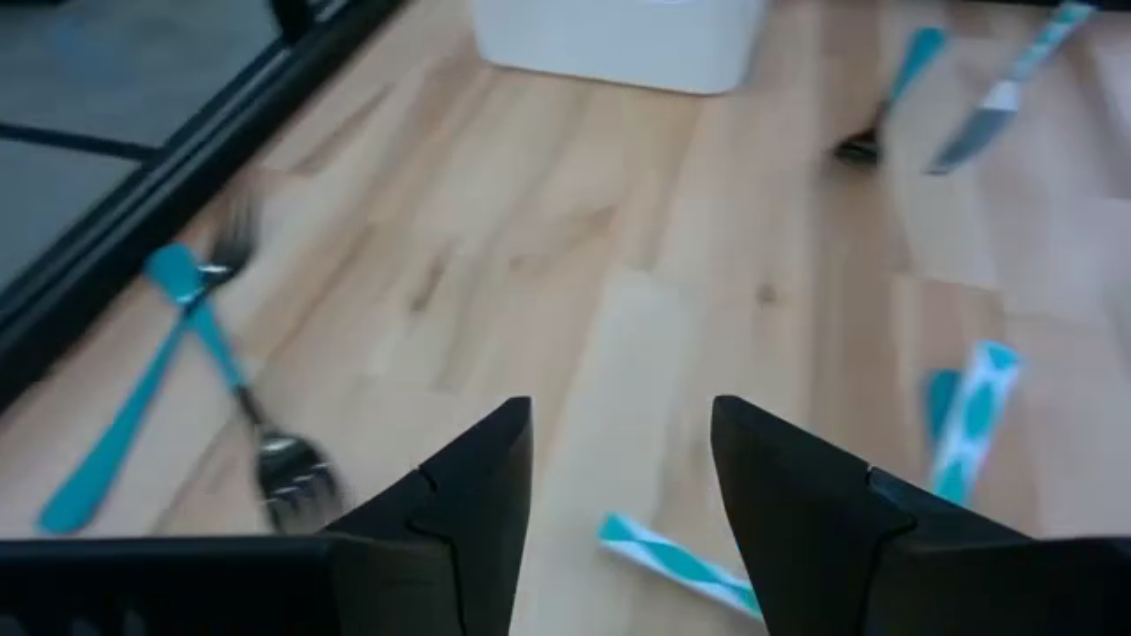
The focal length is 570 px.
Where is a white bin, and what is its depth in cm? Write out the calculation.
Location: (674, 45)
Edge pixels: (479, 46), (751, 46)
Size in the image = 751 - 479 = 272 px
Real size ≈ 17.5 cm
Distance from the camera = focal length * real size / size in the image = 570 * 17.5 / 272 = 36.7 cm
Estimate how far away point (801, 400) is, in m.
0.23
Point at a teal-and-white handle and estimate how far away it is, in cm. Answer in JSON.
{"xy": [1022, 69], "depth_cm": 36.3}
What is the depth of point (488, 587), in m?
0.07
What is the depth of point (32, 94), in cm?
205.1
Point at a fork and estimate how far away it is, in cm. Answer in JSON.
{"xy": [80, 495], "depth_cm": 21.5}
